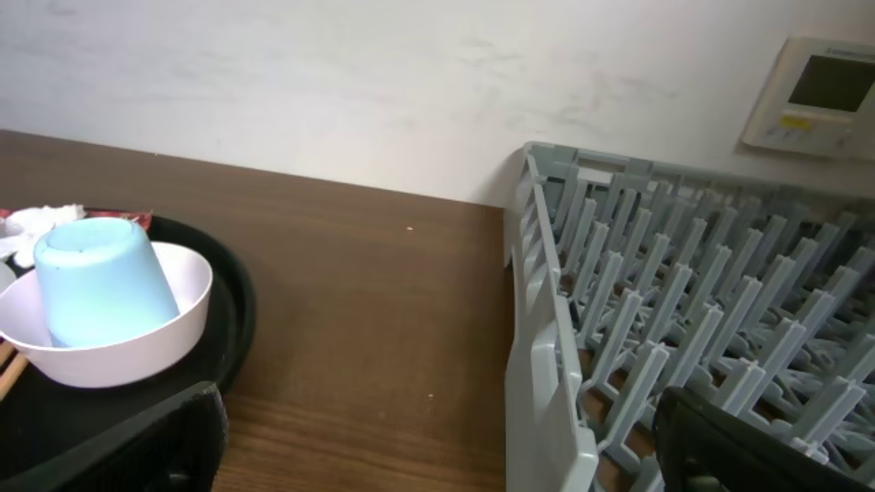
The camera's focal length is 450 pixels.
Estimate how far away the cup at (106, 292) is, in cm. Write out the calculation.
Physical span ≈ 7.9 cm
Edge pixels: (88, 219), (119, 341)
Span in the image = √((119 − 88)² + (341 − 219)²) = 126 px
Distance = focal length × physical span ÷ span in the image = 450 × 7.9 ÷ 126 = 28.2 cm
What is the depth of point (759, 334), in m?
0.400
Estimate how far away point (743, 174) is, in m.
0.566
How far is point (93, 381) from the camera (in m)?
0.272
